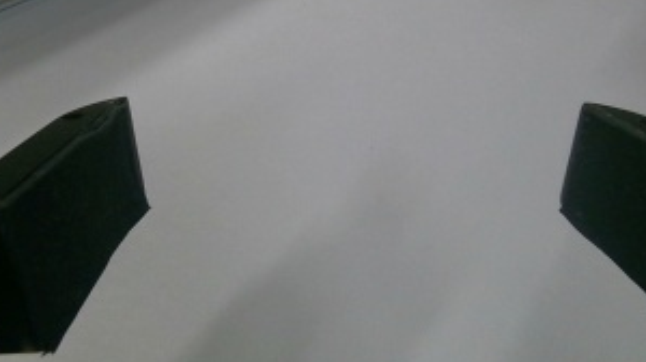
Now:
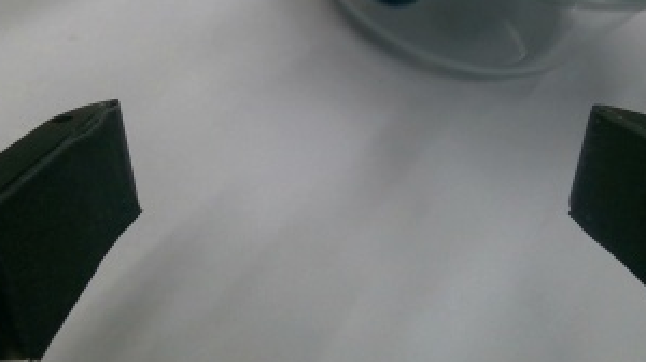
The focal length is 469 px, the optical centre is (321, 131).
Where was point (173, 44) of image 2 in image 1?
[191, 126]
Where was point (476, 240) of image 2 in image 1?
[465, 294]
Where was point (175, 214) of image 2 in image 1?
[190, 278]
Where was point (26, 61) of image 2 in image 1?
hidden
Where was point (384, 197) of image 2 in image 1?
[377, 256]
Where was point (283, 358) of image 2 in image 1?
out of view
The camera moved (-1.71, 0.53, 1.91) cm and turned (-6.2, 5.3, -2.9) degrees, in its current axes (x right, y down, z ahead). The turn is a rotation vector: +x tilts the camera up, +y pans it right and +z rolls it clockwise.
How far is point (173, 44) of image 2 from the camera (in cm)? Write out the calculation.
Match in image 1: (191, 126)
Lens distortion: small
Corrected for the turn = (191, 126) rotated by (6.2, -5.3, 2.9) degrees = (143, 66)
Disparity in x = 143 - 173 = -30 px
Pixels from centre = 143 - 321 = -178 px
Depth = (focal length * move right - pixels from centre * move ahead) / disparity = (469 * (-1.71) - (-178) * 1.91) / (-30) = (-801.99 - (-339.98)) / (-30) = -462.01 / (-30) = 15.4 cm
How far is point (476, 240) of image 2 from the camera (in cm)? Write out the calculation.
Match in image 1: (465, 294)
Lens distortion: small
Corrected for the turn = (465, 294) rotated by (6.2, -5.3, 2.9) degrees = (408, 242)
Disparity in x = 408 - 476 = -68 px
Pixels from centre = 408 - 321 = 87 px
Depth = (focal length * move right - pixels from centre * move ahead) / disparity = (469 * (-1.71) - 87 * 1.91) / (-68) = (-801.99 - 166.17) / (-68) = -968.16 / (-68) = 14.2 cm
